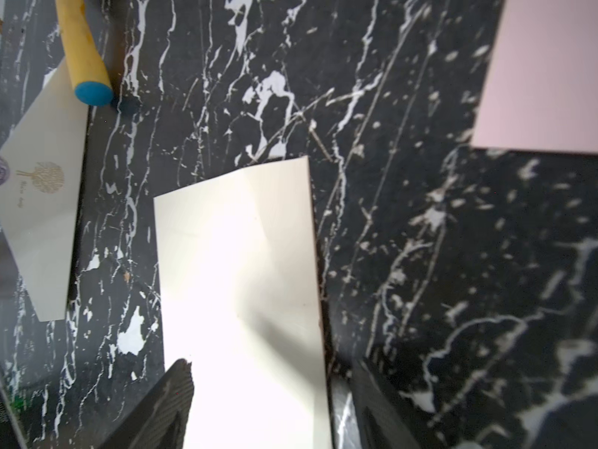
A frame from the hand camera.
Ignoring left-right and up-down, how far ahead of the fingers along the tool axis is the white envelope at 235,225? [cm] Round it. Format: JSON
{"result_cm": 5}
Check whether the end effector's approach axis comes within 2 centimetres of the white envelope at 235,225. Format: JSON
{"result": false}
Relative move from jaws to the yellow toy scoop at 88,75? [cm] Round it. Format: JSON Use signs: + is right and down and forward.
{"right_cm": -13, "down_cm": -10, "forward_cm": 14}
